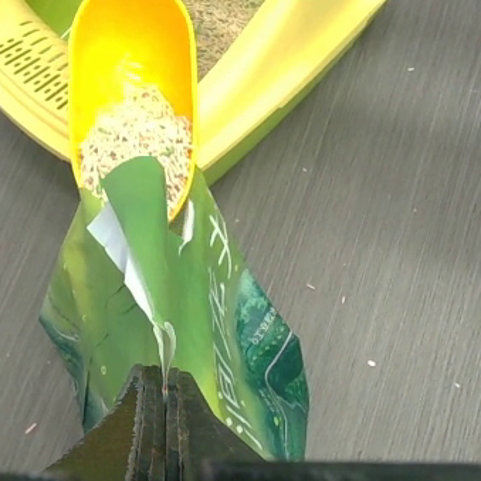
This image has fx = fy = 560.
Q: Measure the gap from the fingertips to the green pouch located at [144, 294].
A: 2.7 centimetres
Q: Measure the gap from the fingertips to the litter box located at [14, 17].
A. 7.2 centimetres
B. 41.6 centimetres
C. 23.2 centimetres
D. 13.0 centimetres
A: B. 41.6 centimetres
